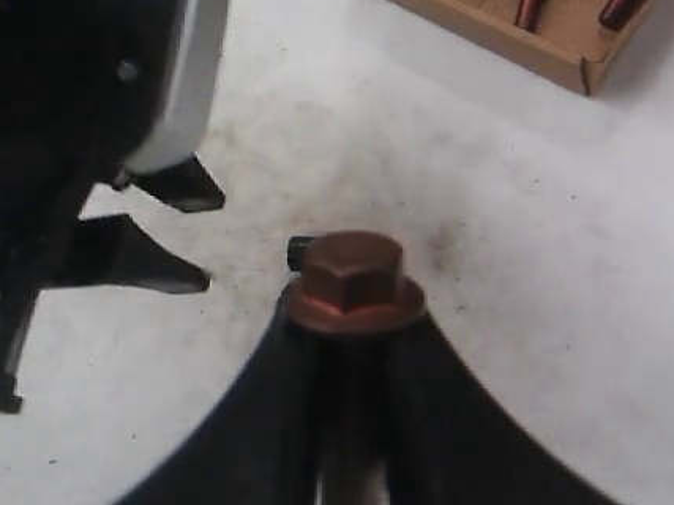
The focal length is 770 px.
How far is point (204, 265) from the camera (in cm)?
41.3
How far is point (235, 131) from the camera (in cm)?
43.8
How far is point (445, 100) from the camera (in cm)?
40.5
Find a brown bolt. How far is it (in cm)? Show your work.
Location: (354, 288)
Edge pixels: (357, 231), (357, 333)
Size in the image = 333 − 231 = 102 px
Actual size ≈ 1.4 cm
Distance = focal length × actual size ÷ size in the image = 770 × 1.4 ÷ 102 = 10.6 cm
